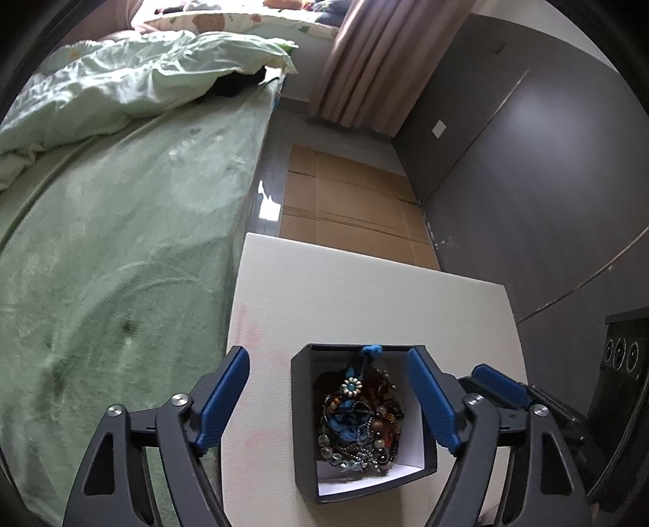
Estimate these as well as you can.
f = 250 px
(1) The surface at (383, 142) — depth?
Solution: I'd say 145.3 centimeters.
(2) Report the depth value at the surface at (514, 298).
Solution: Approximately 63.6 centimeters.
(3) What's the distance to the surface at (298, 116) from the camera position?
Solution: It's about 130.5 centimeters away.
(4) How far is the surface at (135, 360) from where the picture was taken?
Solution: The camera is 16.0 centimeters from the surface at (135, 360).
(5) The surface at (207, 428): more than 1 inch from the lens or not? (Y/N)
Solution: Y
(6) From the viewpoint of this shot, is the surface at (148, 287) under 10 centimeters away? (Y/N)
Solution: N
